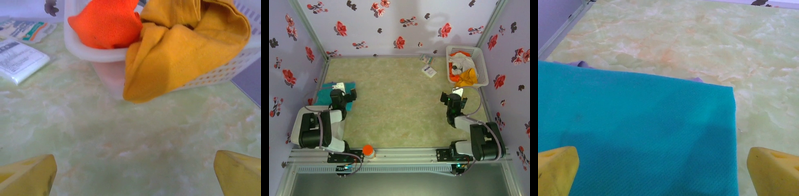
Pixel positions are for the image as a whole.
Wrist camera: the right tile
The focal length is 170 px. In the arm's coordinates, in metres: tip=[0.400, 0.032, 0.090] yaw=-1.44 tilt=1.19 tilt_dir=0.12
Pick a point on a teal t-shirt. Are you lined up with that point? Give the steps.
Teal t-shirt: at (629, 131)
Spot straight below the gripper: (661, 159)
Error right in the image ≈ -0.024 m
Error up in the image ≈ 0.019 m
Image right, in the arm's axes = (cos(yaw), sin(yaw)) = (cos(-1.44), sin(-1.44)) = (0.130, -0.991)
Image up, in the arm's axes = (-sin(yaw), cos(yaw)) = (0.991, 0.130)
Move = error right · image right + error up · image up = -0.024 · (0.130, -0.991) + 0.019 · (0.991, 0.130) = (0.016, 0.026) m
New position = tip + move = (0.400, 0.032) + (0.016, 0.026) = (0.416, 0.058) m
Length of the move = √(0.016² + 0.026²) = 0.031 m
Lined up (within 0.02 m)? 0.031 ≥ 0.02, so no
